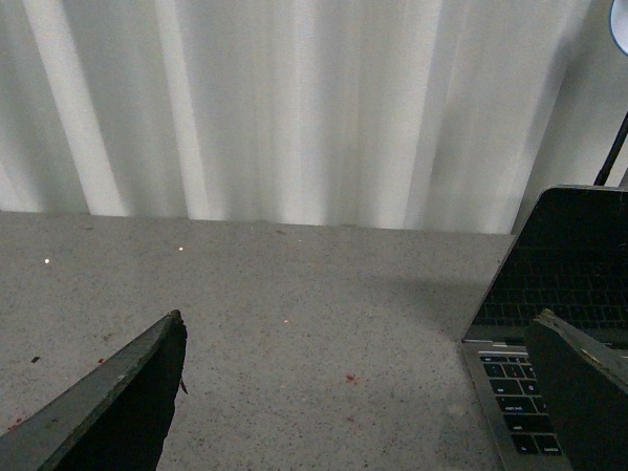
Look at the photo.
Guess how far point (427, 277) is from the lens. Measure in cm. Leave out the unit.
54.3
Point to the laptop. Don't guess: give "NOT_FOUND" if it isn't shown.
(581, 296)
